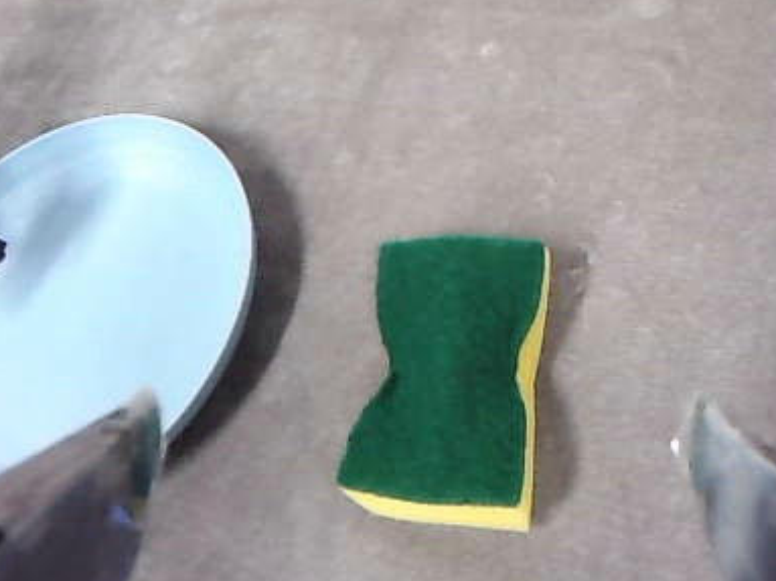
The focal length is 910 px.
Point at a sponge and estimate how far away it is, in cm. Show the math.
Position in the image: (452, 375)
Opposite edges: (433, 522), (459, 236)
Span in the image = √((459 − 433)² + (522 − 236)²) = 287 px
Real span ≈ 10.6 cm
Depth = focal length × real span ÷ span in the image = 910 × 10.6 ÷ 287 = 33.6 cm
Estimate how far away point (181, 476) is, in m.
0.38
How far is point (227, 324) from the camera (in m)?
0.38
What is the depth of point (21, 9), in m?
0.58
